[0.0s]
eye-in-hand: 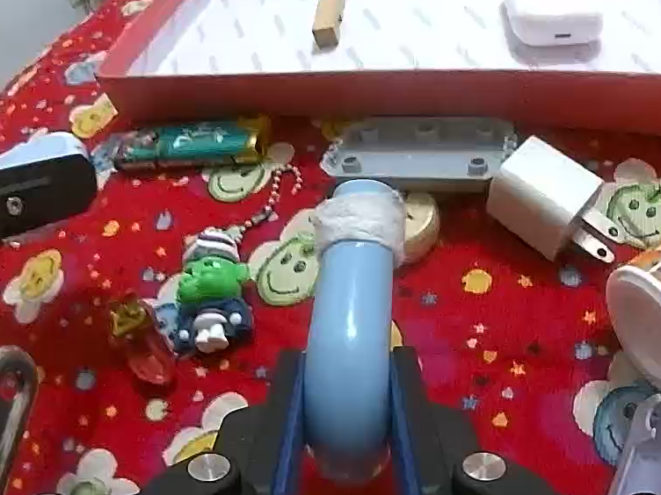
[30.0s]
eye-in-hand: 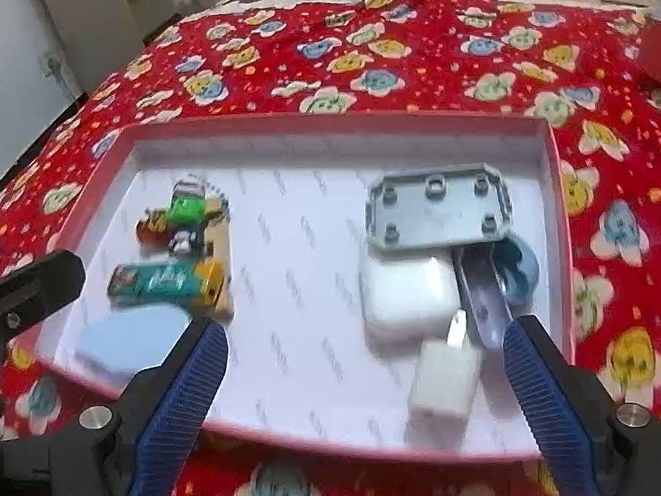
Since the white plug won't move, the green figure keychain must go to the right in the image to meet it.
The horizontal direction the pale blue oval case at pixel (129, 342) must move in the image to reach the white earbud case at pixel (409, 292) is right.
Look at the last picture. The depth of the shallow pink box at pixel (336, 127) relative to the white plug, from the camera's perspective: farther.
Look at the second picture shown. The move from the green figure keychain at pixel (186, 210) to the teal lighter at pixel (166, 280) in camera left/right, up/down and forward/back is 3 millimetres left, 36 millimetres down and 24 millimetres back.
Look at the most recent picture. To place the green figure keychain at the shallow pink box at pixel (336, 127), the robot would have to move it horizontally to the right in the image.
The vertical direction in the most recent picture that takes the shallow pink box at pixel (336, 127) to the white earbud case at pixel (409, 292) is down.
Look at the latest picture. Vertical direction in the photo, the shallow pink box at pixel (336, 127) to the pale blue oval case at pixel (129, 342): down.
